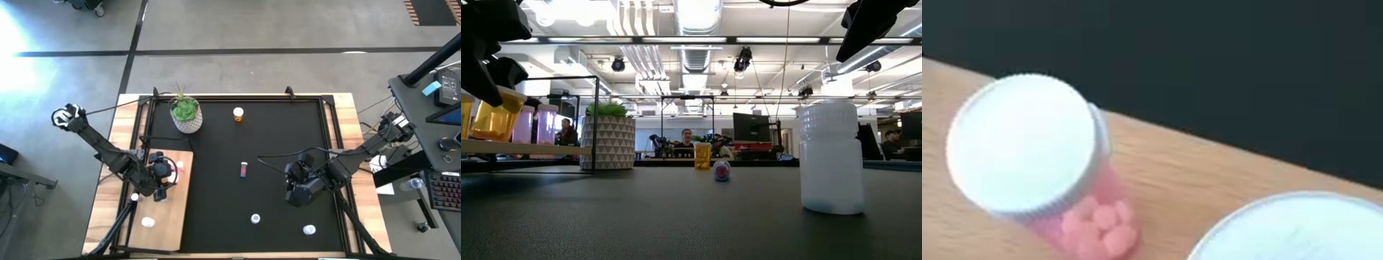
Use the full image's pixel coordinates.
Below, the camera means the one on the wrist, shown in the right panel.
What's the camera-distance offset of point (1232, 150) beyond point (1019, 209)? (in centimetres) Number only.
6.5
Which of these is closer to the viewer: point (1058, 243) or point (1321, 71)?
point (1058, 243)
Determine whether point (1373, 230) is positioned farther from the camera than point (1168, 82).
No.
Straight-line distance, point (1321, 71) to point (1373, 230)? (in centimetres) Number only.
14.1
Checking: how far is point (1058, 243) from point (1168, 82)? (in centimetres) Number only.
9.3
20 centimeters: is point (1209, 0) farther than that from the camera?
Yes.
